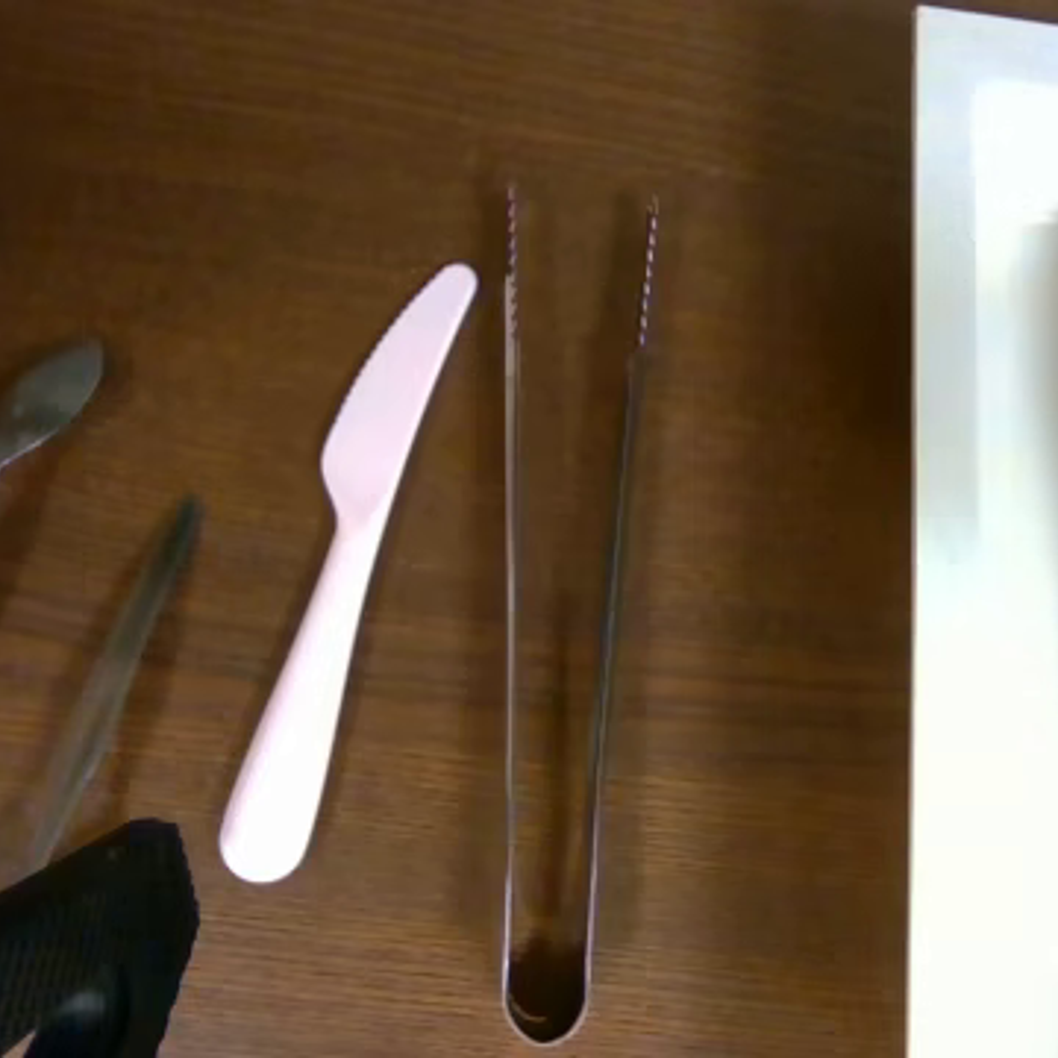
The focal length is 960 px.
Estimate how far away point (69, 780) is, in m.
0.240
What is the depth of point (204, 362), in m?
0.263
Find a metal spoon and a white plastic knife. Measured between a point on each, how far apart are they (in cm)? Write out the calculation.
Metal spoon: pixel (48, 395), depth ≈ 25.5 cm
White plastic knife: pixel (374, 427), depth ≈ 26.2 cm
Gap in the image plane ≈ 8.7 cm
Depth gap = 26.2 - 25.5 = 0.7 cm
Straight-line distance = sqrt(gap in the image plane^2 + depth gap^2) = sqrt(8.7^2 + 0.7^2) = 8.7 cm
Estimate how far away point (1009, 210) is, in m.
0.292
